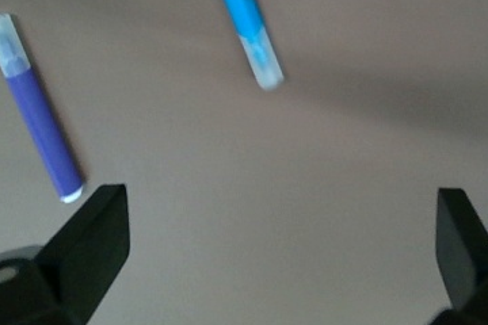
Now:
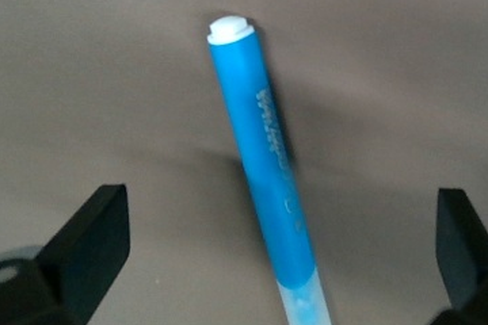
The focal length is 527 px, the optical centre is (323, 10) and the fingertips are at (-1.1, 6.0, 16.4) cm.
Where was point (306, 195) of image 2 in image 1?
out of view
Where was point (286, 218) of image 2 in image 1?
out of view
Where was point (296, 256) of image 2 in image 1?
[247, 15]
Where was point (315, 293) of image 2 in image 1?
[264, 42]
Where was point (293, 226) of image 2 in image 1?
out of view
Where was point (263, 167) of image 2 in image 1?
out of view
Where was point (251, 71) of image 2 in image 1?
out of view
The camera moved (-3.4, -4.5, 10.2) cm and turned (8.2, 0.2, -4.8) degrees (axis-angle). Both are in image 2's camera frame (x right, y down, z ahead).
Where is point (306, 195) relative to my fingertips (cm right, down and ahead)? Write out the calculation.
Match in image 1: out of view, so can't triangulate
Estimated depth ≈ 18.5 cm
Right of the camera = (x − centre x) × depth ÷ focal length = (306 − 323) × 18.5 ÷ 527 = -0.6 cm
Down from the camera = (y − centre y) × depth ÷ focal length = (195 − 10) × 18.5 ÷ 527 = 6.5 cm
From the fingertips = (right, down, depth) − fingertips = (-0.6, 6.5, 18.5) − (-1.1, 6.0, 16.4) = (0.5, 0.5, 2.1) cm
If I closed now, would that point be between the fingertips? no
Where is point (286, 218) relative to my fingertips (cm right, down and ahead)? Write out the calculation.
Match in image 1: out of view, so can't triangulate
Estimated depth ≈ 17.6 cm
Right of the camera = (x − centre x) × depth ÷ focal length = (286 − 323) × 17.6 ÷ 527 = -1.2 cm
Down from the camera = (y − centre y) × depth ÷ focal length = (218 − 10) × 17.6 ÷ 527 = 6.9 cm
From the fingertips = (right, down, depth) − fingertips = (-1.2, 6.9, 17.6) − (-1.1, 6.0, 16.4) = (-0.1, 0.9, 1.2) cm
If I closed now, would that point be between the fingertips? maybe
